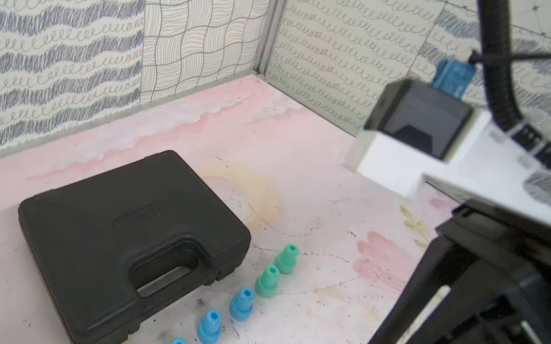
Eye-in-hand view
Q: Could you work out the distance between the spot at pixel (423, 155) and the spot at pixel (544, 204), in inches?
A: Close to 1.8 inches.
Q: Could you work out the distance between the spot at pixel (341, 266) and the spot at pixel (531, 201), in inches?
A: Close to 15.0 inches.
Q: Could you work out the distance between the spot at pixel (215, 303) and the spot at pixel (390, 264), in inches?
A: Close to 11.0 inches.
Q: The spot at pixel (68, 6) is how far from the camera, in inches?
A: Around 18.7 inches.
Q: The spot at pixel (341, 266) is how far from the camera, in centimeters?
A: Approximately 53.1 centimeters.
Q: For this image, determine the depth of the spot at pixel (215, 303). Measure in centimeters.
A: Approximately 41.8 centimeters.
